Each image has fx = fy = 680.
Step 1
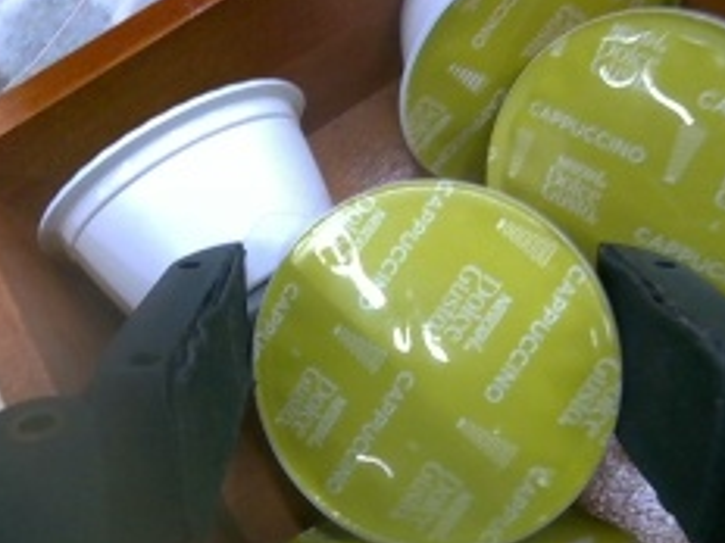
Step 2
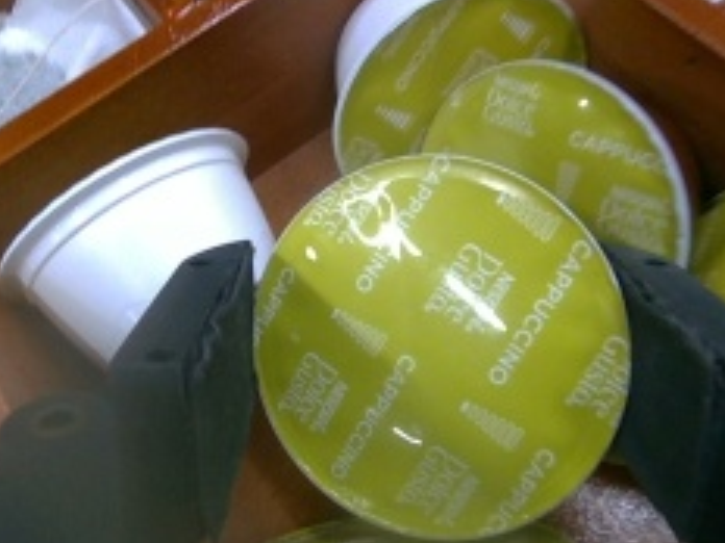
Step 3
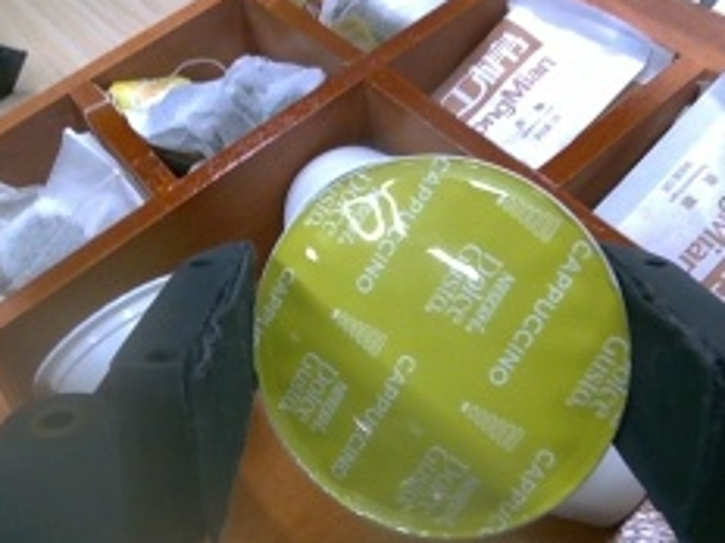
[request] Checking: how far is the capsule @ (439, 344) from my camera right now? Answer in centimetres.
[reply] Approx. 8.6 centimetres
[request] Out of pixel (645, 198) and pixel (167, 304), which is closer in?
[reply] Pixel (167, 304)
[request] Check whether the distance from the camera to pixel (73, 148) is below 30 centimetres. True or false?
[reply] True
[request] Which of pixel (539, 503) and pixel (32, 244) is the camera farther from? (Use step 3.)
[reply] Pixel (32, 244)
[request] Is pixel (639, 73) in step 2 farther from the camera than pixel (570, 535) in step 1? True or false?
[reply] True
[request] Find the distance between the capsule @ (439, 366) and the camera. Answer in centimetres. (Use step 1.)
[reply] Approx. 8.3 centimetres
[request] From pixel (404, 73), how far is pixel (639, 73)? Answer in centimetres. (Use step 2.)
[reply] Approx. 4.3 centimetres
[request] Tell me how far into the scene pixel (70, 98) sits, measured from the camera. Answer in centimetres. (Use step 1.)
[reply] Approx. 10.8 centimetres
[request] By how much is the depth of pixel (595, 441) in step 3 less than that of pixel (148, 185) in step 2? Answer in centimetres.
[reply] 2.8 centimetres
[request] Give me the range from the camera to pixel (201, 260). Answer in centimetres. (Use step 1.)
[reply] Approx. 9.8 centimetres
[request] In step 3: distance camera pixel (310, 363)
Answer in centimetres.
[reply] Approx. 9.0 centimetres
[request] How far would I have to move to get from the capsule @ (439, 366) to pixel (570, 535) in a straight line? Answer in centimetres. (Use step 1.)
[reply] Approx. 2.8 centimetres
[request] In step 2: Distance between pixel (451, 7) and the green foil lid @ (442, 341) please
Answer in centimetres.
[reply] Approx. 6.5 centimetres
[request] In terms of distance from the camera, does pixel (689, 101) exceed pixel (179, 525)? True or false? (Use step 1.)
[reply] True
